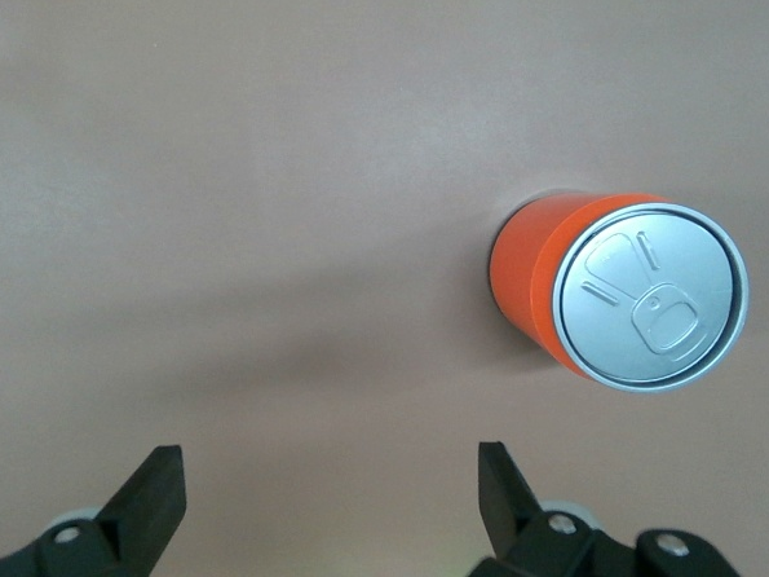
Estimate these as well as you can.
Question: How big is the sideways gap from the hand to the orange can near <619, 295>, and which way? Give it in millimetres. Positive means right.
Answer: +229

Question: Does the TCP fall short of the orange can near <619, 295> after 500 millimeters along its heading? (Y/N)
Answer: N

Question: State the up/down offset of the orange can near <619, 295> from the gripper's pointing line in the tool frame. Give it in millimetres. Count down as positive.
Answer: -7

